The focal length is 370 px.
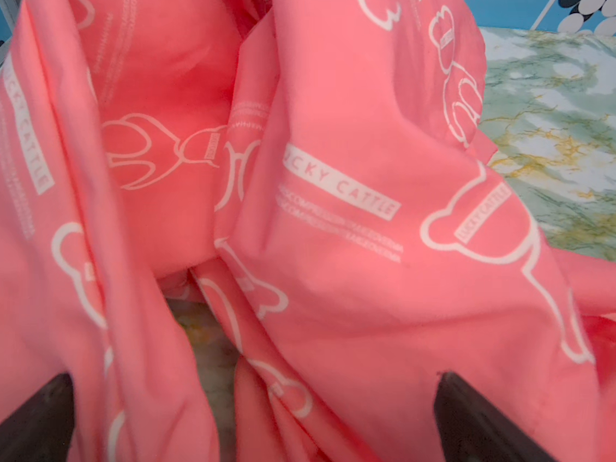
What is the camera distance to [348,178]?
97 mm

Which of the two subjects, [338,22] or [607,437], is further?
[607,437]

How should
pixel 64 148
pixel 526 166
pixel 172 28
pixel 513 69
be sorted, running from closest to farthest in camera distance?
pixel 64 148 < pixel 172 28 < pixel 526 166 < pixel 513 69

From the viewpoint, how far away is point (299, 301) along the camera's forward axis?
0.11 metres

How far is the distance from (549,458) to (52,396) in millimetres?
100

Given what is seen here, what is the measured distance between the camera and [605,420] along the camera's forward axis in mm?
157

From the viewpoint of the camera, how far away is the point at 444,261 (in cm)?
11.1

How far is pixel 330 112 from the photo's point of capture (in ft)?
0.30

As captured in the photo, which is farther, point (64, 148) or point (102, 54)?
point (102, 54)

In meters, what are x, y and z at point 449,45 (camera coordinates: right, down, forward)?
(0.064, -0.081, 0.172)

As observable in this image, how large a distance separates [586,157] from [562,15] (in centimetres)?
24.2

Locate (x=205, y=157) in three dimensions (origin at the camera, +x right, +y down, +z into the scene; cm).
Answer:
(-4.5, -3.1, 15.3)

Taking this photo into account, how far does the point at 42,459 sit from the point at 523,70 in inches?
16.39

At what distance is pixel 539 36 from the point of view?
0.40 m

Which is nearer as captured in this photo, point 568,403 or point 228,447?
point 568,403

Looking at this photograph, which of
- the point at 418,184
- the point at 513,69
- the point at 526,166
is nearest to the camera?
the point at 418,184

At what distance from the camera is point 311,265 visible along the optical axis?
0.346 ft

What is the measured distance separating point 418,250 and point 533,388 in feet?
0.14

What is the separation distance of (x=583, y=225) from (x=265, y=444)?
22.9cm

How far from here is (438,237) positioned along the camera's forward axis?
0.364ft

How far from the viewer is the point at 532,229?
0.12 metres

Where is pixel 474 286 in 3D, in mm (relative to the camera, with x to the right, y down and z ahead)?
(44, 13, 111)

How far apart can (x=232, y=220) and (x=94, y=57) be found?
2.80 inches
